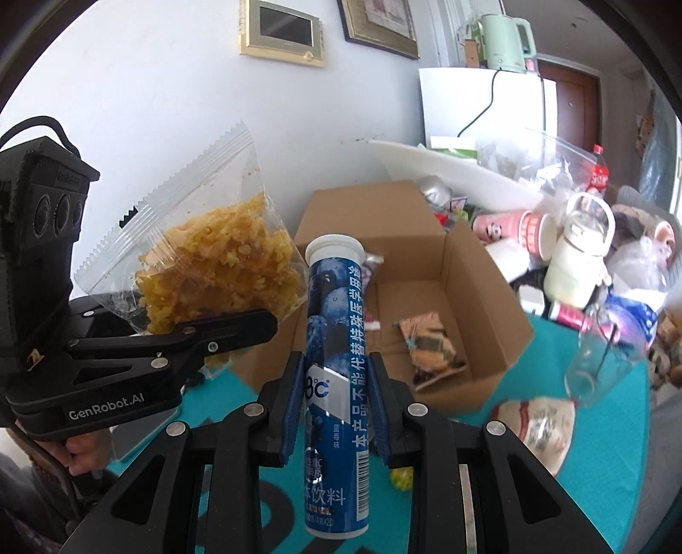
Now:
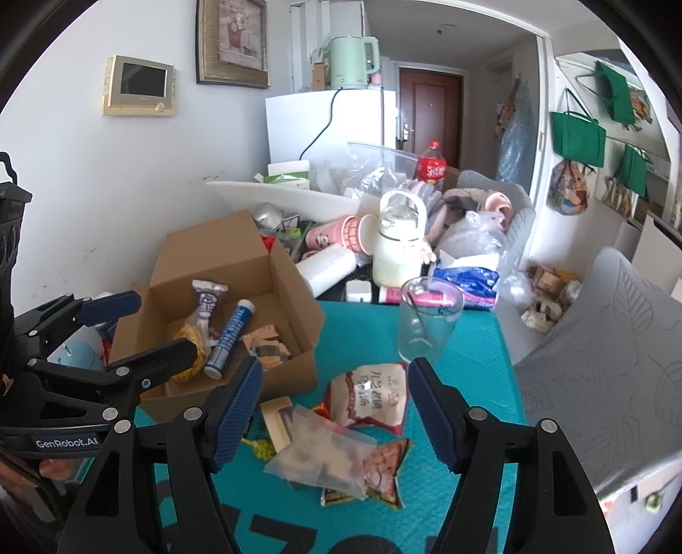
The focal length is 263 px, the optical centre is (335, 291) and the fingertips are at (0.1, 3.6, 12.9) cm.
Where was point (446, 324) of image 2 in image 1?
[627, 368]
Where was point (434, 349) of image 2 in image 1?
[596, 390]
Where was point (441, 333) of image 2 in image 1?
[611, 375]
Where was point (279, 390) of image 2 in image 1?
[447, 405]
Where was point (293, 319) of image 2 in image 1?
[467, 317]
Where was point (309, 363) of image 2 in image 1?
[495, 382]
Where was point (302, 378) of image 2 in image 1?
[477, 396]
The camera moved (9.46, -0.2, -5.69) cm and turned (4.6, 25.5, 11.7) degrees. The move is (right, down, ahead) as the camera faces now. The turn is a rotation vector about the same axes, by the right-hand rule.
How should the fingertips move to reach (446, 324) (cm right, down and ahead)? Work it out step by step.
Match in image 1: (627, 368)
Lens distortion: too large to triangulate
Depth by eye ≈ 30.0 cm
Right of the camera ≈ 13.5 cm
Down from the camera ≈ 4.1 cm
From the fingertips = (right, down, depth) - fingertips = (13.5, 4.1, 30.0) - (0.1, 3.6, 12.9) = (13.4, 0.5, 17.1) cm
If I closed now, would that point be between the fingertips? no
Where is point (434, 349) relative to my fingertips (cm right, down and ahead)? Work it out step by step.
Match in image 1: (596, 390)
Lens distortion: too large to triangulate
Depth by eye ≈ 33.3 cm
Right of the camera ≈ 13.5 cm
Down from the camera ≈ 8.0 cm
From the fingertips = (right, down, depth) - fingertips = (13.5, 8.0, 33.3) - (0.1, 3.6, 12.9) = (13.4, 4.4, 20.4) cm
If I closed now, would that point be between the fingertips? no
